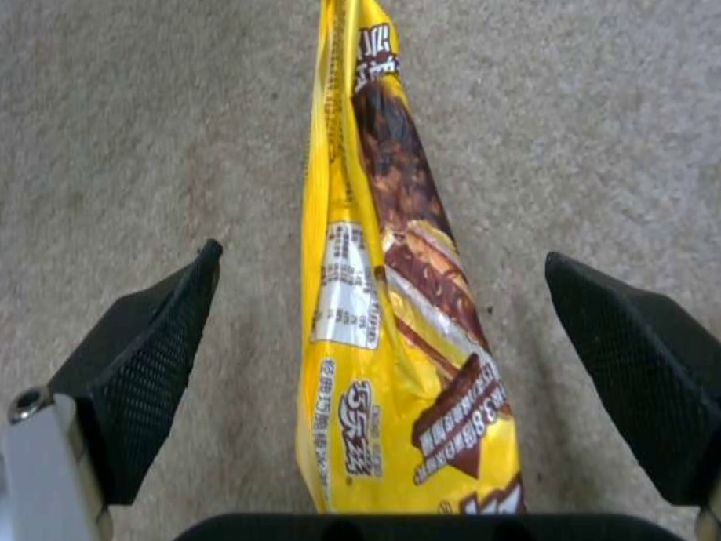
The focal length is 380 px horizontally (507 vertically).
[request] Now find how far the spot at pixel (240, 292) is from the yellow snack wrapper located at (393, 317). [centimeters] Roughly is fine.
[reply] Roughly 7 centimetres
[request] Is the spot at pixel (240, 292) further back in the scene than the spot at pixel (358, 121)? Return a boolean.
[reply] True
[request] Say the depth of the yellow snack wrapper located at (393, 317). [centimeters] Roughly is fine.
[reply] Roughly 12 centimetres
